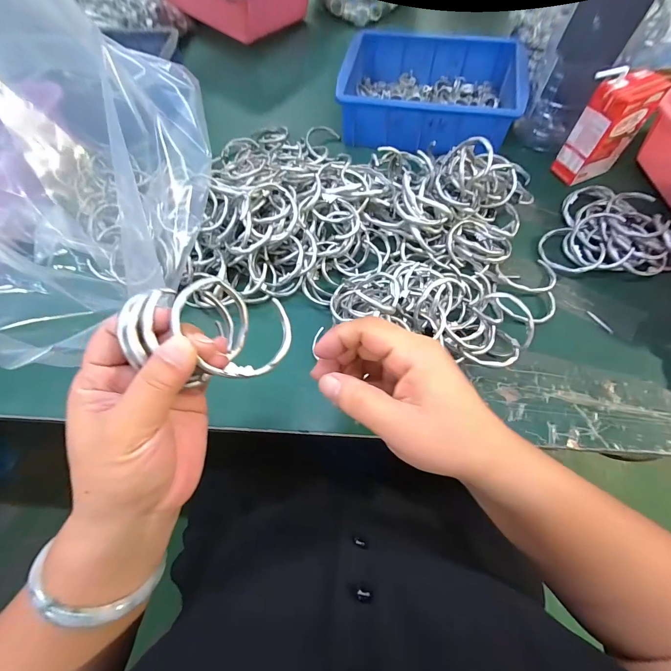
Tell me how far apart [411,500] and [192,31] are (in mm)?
896

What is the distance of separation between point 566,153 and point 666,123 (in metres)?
0.10

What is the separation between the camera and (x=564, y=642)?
17.2 cm

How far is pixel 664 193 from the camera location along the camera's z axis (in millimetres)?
409

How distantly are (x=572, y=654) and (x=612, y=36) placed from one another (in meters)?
0.59

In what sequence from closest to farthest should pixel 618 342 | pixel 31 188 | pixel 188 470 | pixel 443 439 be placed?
pixel 443 439 → pixel 188 470 → pixel 618 342 → pixel 31 188

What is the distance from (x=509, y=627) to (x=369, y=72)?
679mm

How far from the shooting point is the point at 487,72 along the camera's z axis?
0.50m

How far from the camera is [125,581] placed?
183 millimetres

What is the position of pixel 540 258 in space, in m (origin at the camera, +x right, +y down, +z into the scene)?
(0.242, -0.090, 0.392)

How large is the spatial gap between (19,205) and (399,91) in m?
0.53

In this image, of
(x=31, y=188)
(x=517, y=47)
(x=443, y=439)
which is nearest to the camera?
(x=443, y=439)

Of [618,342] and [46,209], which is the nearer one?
[618,342]

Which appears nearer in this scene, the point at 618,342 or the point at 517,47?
the point at 618,342

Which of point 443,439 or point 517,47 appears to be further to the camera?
point 517,47

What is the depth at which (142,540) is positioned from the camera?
0.18 m

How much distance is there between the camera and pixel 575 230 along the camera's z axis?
1.273ft

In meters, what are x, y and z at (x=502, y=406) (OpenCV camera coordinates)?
(0.161, 0.069, 0.322)

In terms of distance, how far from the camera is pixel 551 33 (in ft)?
1.49

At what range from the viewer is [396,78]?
0.54 metres

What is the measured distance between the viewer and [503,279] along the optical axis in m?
0.37

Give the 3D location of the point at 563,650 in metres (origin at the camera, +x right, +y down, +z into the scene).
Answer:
(0.115, 0.158, 0.167)

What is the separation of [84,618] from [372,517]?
9.94 inches
